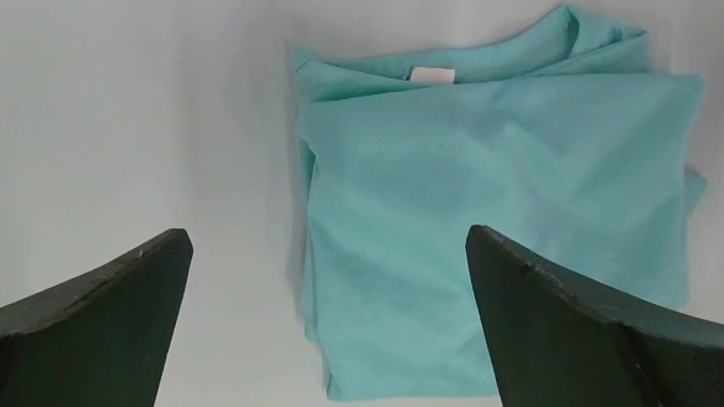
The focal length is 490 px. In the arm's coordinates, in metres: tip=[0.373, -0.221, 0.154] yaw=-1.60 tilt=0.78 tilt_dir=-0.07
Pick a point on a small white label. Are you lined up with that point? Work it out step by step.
Small white label: pixel (422, 73)
Where the gripper would land if lowered straight down: (321, 196)
Offset right in the image ≈ 0.058 m
Offset up in the image ≈ 0.067 m
Image right, in the arm's axes = (cos(yaw), sin(yaw)) = (cos(-1.60), sin(-1.60)) = (-0.029, -1.000)
Image up, in the arm's axes = (-sin(yaw), cos(yaw)) = (1.000, -0.029)
Move = offset right × image right + offset up × image up = 0.058 × (-0.029, -1.000) + 0.067 × (1.000, -0.029) = (0.065, -0.060) m
Goal = tip + move = (0.373, -0.221) + (0.065, -0.060) = (0.438, -0.281) m
Distance to move = √(0.065² + (-0.060)²) = 0.088 m
Lined up (within 0.02 m)? 0.088 ≥ 0.02, so no
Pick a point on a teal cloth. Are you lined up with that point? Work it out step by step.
Teal cloth: pixel (552, 144)
Where the gripper would land if lowered straight down: (321, 196)
Offset right in the image ≈ 0.128 m
Offset up in the image ≈ 0.026 m
Image right, in the arm's axes = (cos(yaw), sin(yaw)) = (cos(-1.60), sin(-1.60)) = (-0.029, -1.000)
Image up, in the arm's axes = (-sin(yaw), cos(yaw)) = (1.000, -0.029)
Move = offset right × image right + offset up × image up = 0.128 × (-0.029, -1.000) + 0.026 × (1.000, -0.029) = (0.022, -0.129) m
Goal = tip + move = (0.373, -0.221) + (0.022, -0.129) = (0.395, -0.350) m
Distance to move = √(0.022² + (-0.129)²) = 0.131 m
Lined up (within 0.02 m)? 0.131 ≥ 0.02, so no
